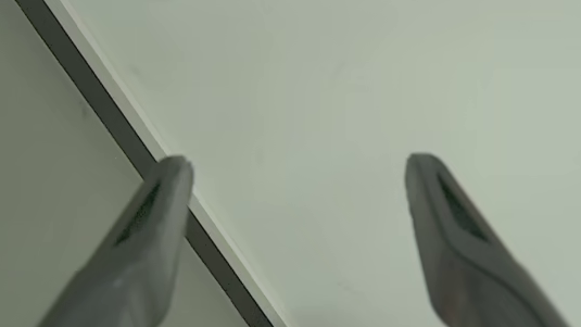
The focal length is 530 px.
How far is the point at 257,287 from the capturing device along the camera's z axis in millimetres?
927

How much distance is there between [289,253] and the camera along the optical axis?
2.931 feet

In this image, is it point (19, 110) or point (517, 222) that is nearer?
point (19, 110)

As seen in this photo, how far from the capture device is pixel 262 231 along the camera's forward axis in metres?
0.881

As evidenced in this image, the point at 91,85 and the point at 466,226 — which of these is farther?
the point at 91,85

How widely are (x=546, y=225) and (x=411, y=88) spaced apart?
302mm

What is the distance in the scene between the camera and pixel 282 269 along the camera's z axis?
3.000 feet

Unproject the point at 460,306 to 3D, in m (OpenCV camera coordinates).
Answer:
(0.026, 0.022, 0.081)

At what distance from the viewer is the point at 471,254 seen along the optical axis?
0.080 m

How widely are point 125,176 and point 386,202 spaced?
40.4 cm

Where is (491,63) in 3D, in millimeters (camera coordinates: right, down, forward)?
(267, -132, 693)

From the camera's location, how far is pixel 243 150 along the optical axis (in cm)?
80.8

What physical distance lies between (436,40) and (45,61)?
1.801ft

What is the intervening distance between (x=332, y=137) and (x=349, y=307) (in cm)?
33.0

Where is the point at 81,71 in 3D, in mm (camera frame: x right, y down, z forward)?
(-308, -137, 774)

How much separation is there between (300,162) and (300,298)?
0.271m

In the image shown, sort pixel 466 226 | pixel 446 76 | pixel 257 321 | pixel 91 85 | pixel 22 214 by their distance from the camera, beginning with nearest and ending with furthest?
pixel 466 226 → pixel 22 214 → pixel 446 76 → pixel 91 85 → pixel 257 321

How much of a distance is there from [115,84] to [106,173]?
133mm

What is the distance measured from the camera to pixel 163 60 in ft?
2.472

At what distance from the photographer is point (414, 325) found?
0.930m

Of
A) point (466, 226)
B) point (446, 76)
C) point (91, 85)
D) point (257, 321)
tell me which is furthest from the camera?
point (257, 321)

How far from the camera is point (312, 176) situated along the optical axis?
0.815m
